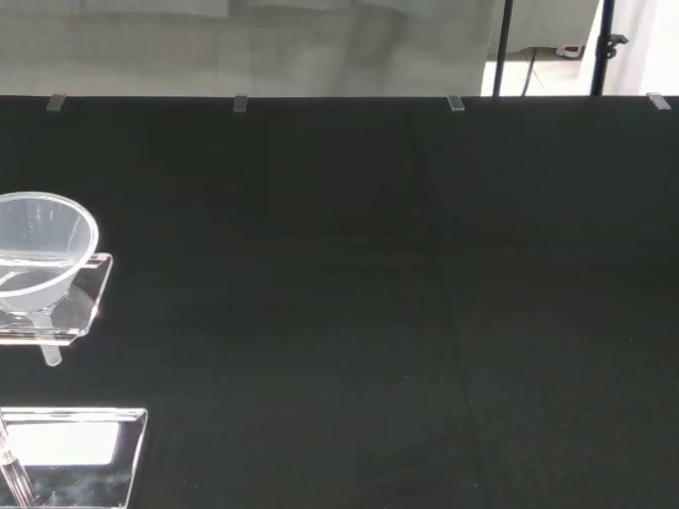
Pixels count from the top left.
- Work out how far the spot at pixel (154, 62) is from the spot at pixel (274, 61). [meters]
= 0.194
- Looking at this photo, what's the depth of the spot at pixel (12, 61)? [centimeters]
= 122.5
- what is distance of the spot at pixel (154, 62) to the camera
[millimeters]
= 1231
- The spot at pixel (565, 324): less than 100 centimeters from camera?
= yes
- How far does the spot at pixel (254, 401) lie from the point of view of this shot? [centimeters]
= 62.8
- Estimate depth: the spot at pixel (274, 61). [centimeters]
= 123.7
